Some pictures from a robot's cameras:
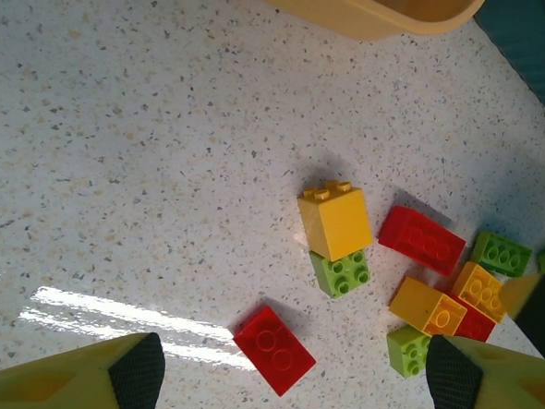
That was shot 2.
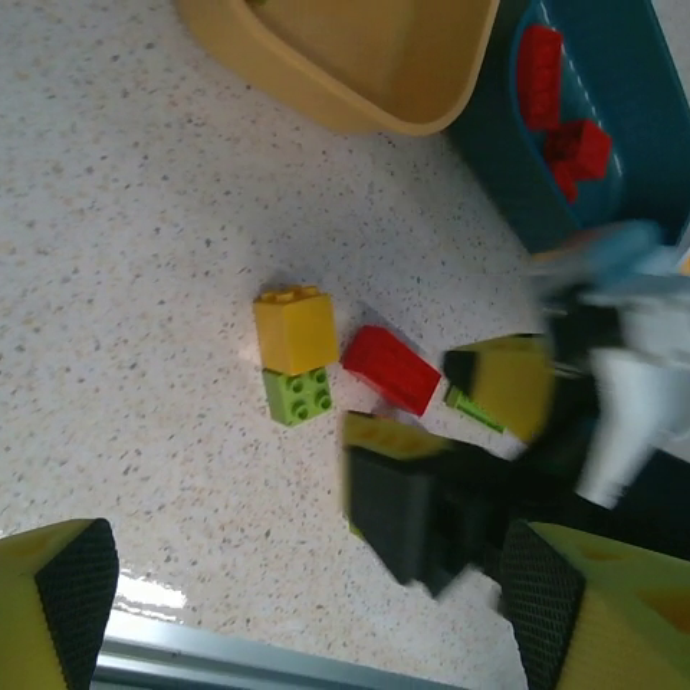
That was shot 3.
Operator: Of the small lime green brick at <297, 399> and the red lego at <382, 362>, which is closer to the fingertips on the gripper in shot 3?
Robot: the small lime green brick
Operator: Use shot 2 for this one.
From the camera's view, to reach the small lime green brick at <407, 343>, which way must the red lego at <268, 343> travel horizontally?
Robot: right
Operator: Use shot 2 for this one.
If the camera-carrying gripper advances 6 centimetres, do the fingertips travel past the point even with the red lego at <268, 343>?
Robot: no
